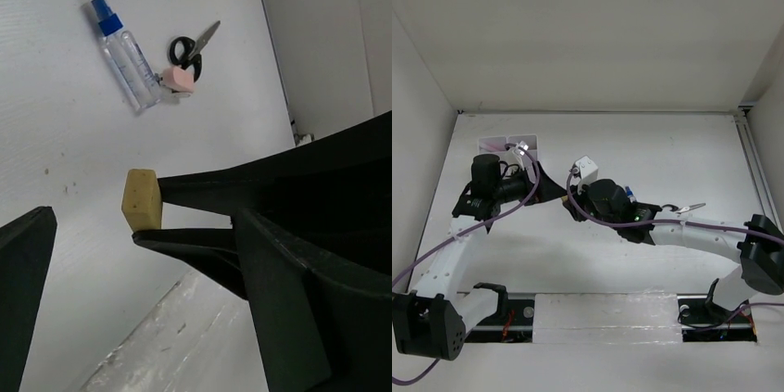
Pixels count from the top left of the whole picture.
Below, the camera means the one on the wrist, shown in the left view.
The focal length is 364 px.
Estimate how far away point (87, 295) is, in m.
0.37
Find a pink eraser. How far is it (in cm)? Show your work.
Location: (181, 80)
Endpoints: (174, 90), (183, 69)
Span in the image = sqrt((183 - 174)^2 + (90 - 69)^2) = 23 px
Actual span ≈ 2.7 cm
Distance = focal length * actual span / span in the image = 364 * 2.7 / 23 = 42.7 cm
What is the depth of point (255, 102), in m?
0.66
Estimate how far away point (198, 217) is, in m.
0.51
